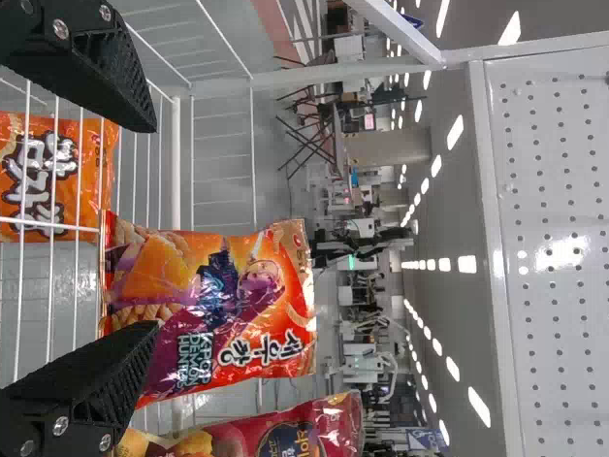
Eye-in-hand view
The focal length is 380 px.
What is the distance between the camera and point <583, 352>?
Roughly 35 centimeters

depth from camera for point <297, 307>
Roughly 39 centimeters

Need the camera-distance difference: point <220, 88> minus point <143, 444>.
Roughly 12 centimeters

Report the depth value at point <193, 435>.
Roughly 35 centimeters

Is point <595, 225> less than 16 centimeters away from where the picture was taken?
No

What's the z-distance of point <22, 166> from the camera?
Roughly 41 centimeters

If you stretched a string from point <583, 352> straight to point <595, 225>, how long would it be?
Roughly 12 centimeters

Now find how far point <297, 307> is from point <143, 444>.
Roughly 18 centimeters

